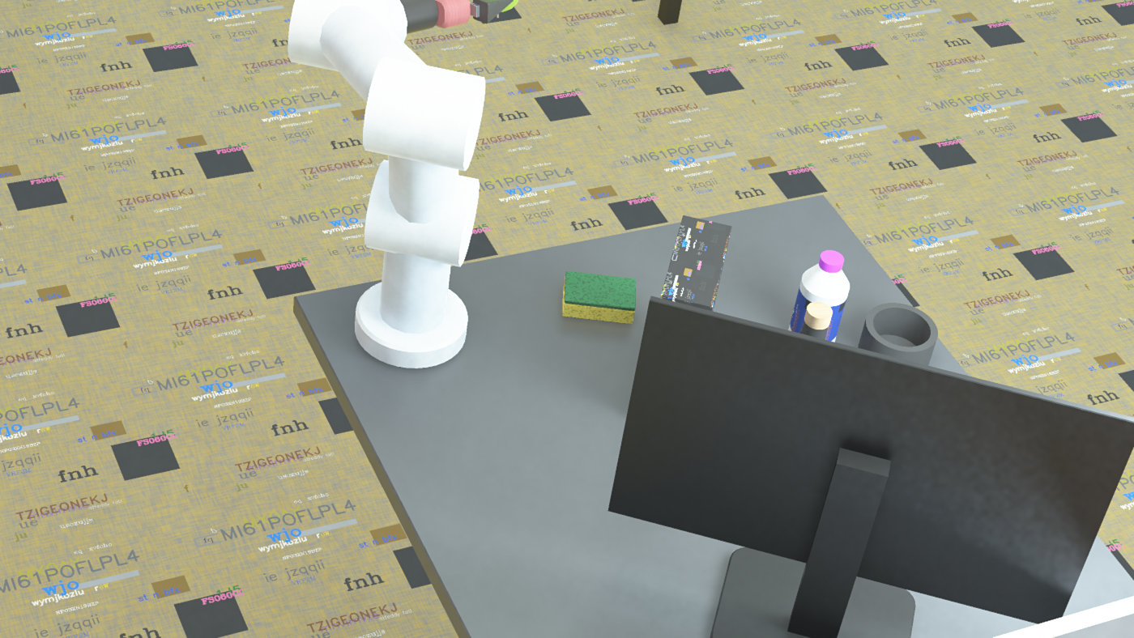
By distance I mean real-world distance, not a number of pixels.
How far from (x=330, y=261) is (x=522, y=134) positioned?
605 mm

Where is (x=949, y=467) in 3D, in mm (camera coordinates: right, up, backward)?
(399, -155, -2240)

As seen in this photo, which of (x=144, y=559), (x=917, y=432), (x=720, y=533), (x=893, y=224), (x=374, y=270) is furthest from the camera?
(x=893, y=224)

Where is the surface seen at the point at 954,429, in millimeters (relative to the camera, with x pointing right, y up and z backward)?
(398, -114, -2206)

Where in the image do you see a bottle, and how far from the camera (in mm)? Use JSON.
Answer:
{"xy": [824, 290], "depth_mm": 2731}

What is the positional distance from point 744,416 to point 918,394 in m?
0.19

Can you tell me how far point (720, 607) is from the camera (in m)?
2.43

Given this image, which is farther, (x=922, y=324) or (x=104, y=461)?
(x=104, y=461)

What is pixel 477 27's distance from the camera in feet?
16.03

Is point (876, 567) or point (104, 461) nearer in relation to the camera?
point (876, 567)

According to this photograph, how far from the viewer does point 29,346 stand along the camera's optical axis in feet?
12.89

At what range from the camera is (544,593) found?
2.43 m

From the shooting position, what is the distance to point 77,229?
13.743ft

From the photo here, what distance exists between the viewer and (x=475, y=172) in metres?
4.48

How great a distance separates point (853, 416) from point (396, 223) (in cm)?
63.3

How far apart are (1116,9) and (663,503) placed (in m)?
3.32

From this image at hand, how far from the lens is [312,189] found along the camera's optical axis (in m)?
4.37

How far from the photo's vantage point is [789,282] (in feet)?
9.50
